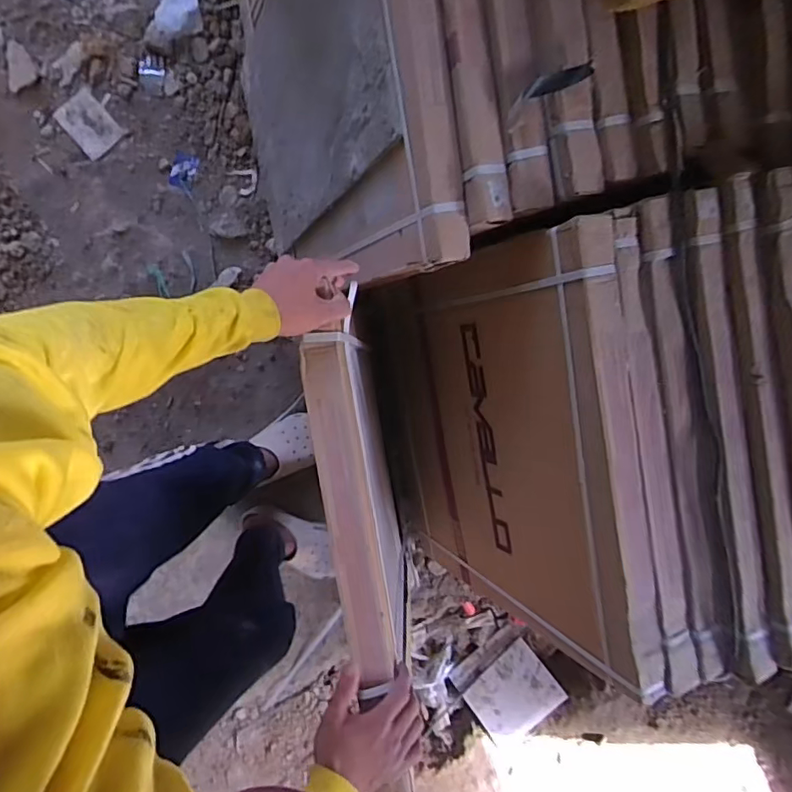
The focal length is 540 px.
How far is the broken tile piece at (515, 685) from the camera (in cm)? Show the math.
Edges: (480, 724), (544, 665)
True span ≈ 22.5 cm
Span in the image = √((544 - 480)² + (724 - 665)²) = 87 px
Depth = focal length · true span / span in the image = 540 · 22.5 / 87 = 139.7 cm
